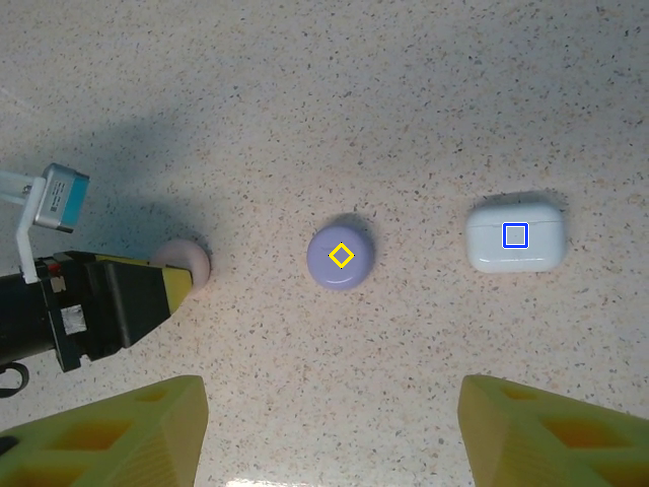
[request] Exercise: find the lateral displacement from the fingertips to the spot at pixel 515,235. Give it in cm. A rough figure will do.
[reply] With respect to the gripper tips, the lateral displacement of the spot at pixel 515,235 is 12 centimetres right.
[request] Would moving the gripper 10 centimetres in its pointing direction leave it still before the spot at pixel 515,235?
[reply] Yep.
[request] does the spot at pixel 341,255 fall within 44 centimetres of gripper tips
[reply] Yep.
